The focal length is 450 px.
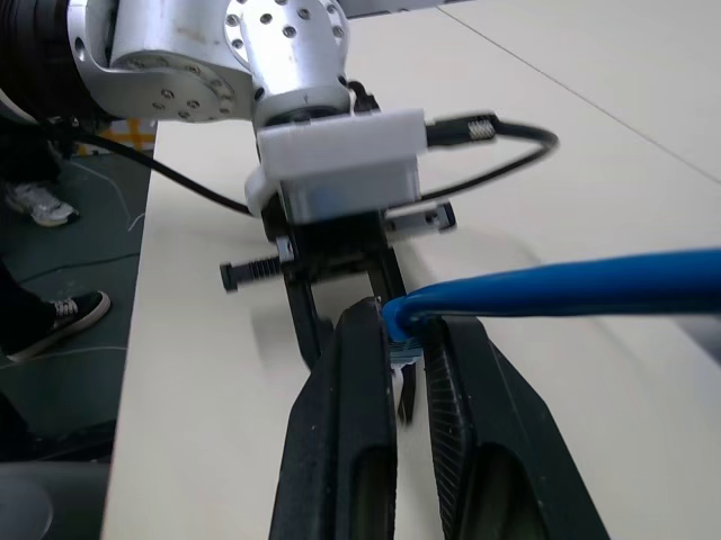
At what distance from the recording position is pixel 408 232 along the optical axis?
8.20 inches

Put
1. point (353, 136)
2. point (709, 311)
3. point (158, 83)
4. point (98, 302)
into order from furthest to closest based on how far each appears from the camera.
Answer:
point (98, 302) → point (158, 83) → point (353, 136) → point (709, 311)

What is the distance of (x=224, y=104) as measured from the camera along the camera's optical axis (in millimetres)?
205

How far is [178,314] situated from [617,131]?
0.378 metres

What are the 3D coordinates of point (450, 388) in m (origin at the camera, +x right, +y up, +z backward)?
(0.014, -0.018, -0.068)

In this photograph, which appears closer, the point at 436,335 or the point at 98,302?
the point at 436,335

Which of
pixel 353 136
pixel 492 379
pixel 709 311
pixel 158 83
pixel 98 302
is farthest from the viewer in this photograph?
pixel 98 302

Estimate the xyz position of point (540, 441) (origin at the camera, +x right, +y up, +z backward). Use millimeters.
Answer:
(26, -24, -61)

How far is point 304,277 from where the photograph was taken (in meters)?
0.188

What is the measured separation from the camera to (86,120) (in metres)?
0.222

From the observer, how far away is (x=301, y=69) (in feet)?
0.594

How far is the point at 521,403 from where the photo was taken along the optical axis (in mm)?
66

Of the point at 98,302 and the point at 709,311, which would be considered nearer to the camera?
the point at 709,311

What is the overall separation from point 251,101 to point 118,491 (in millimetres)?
186

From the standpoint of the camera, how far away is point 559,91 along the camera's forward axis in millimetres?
437

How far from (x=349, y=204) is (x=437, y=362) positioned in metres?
0.087

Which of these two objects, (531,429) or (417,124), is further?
(417,124)

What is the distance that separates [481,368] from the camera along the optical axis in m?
0.069

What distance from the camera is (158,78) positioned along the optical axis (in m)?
0.192

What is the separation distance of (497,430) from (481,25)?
64.6cm

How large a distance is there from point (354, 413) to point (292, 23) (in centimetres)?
17.7

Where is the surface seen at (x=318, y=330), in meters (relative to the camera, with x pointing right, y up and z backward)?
(-0.016, -0.024, -0.184)

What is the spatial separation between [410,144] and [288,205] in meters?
0.046
